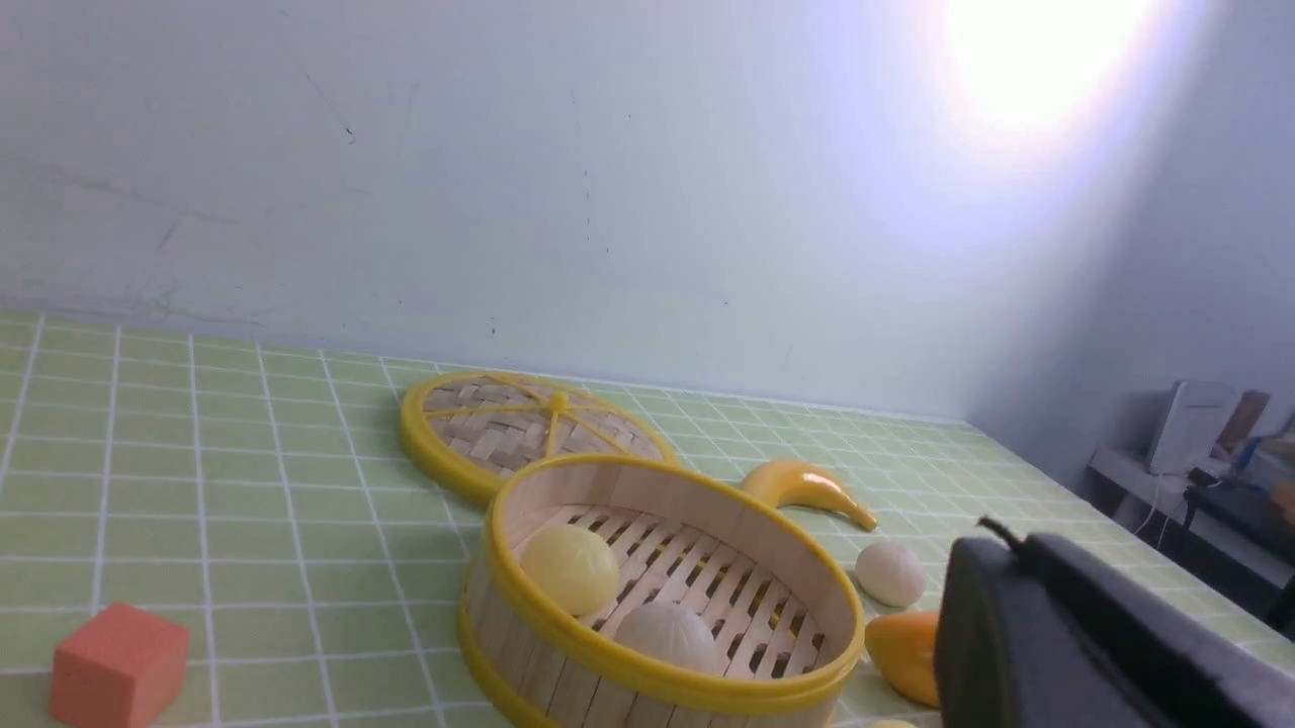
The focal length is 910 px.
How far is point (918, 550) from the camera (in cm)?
78.6
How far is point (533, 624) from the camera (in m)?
0.434
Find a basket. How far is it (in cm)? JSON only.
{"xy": [486, 576], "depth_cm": 46.9}
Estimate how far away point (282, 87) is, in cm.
67.3
